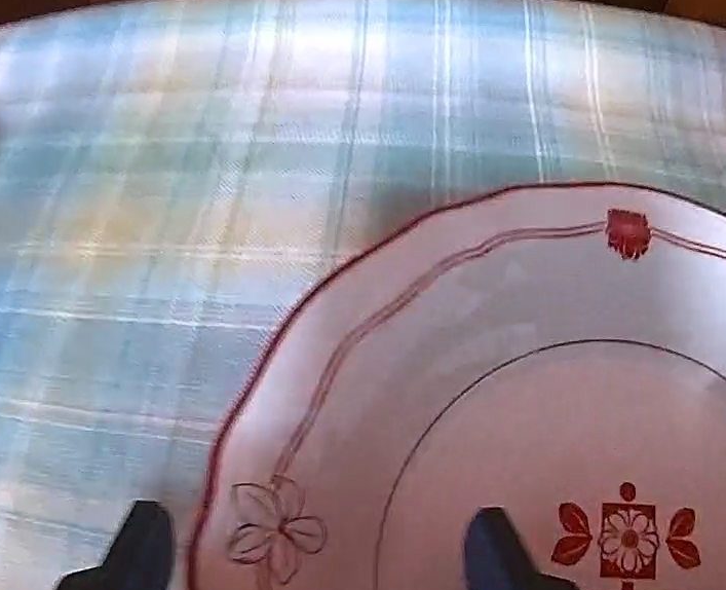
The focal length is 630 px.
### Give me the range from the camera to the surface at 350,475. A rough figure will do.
122 millimetres.

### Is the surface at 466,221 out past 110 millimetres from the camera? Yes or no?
Yes.

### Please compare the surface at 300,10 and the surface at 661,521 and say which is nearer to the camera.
The surface at 661,521.

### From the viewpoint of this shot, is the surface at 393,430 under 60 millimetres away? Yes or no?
No.

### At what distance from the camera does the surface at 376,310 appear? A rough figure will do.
130 millimetres.

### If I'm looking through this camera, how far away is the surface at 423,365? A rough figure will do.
135 millimetres.

